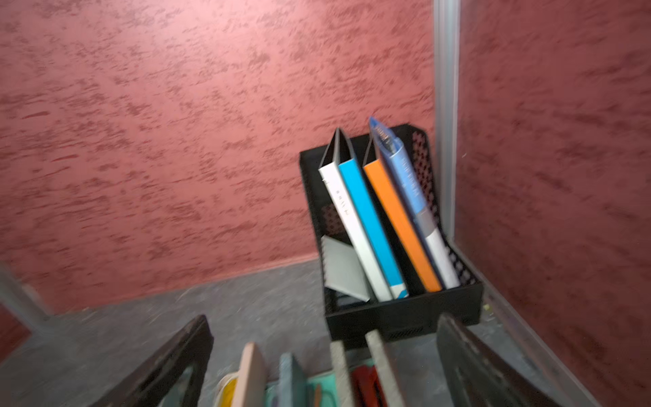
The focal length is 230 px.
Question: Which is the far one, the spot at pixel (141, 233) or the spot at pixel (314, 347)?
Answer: the spot at pixel (141, 233)

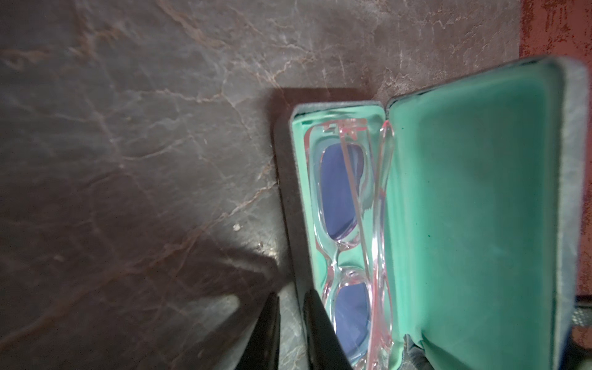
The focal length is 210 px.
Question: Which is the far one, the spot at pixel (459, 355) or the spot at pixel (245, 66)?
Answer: the spot at pixel (459, 355)

